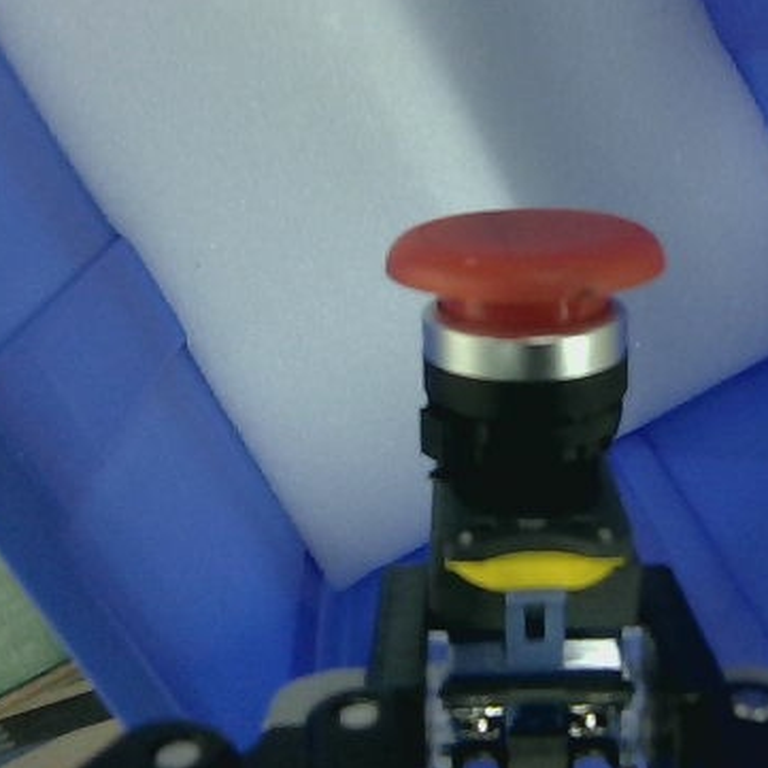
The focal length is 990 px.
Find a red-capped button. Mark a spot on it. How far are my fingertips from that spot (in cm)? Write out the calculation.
Where the fingertips would meet: pixel (525, 624), depth ≈ 16.0 cm
Red-capped button: pixel (530, 269), depth ≈ 13.9 cm
Ahead = object depth − fingertip depth = 13.9 − 16.0 = -2.1 cm
Right of the fingertips ≈ -0.1 cm
Down from the fingertips ≈ -5.8 cm
Straight-line distance = √(ahead² + right² + down²) = √((-2.1)² + (-0.1)² + (-5.8)²) = 6.2 cm
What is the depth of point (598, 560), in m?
0.133
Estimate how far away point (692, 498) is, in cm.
26.1
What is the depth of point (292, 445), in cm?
28.8
